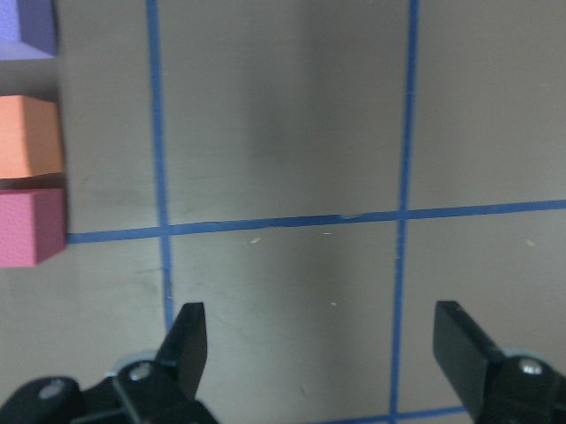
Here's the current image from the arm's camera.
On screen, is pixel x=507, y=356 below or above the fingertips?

below

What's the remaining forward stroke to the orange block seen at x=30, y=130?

~17.7 cm

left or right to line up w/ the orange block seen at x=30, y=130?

left

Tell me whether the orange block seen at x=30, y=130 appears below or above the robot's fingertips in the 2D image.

above

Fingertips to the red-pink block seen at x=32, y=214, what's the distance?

~27.6 cm

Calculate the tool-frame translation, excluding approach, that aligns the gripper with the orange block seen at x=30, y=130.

21.9 cm to the left, then 6.6 cm up

